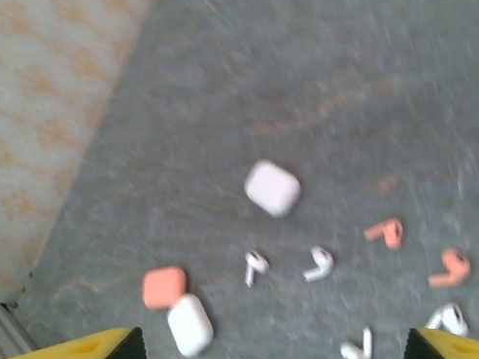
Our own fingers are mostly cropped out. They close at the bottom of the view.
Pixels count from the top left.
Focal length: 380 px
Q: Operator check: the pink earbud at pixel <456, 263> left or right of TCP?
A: right
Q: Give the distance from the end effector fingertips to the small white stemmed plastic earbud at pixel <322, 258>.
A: 0.248 metres
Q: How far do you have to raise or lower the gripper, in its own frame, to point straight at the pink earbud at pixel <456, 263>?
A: 0.088 metres down
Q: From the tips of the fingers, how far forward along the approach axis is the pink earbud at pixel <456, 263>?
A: 0.160 metres
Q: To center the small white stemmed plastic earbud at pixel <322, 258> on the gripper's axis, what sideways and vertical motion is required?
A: 0.043 metres to the right; 0.120 metres down
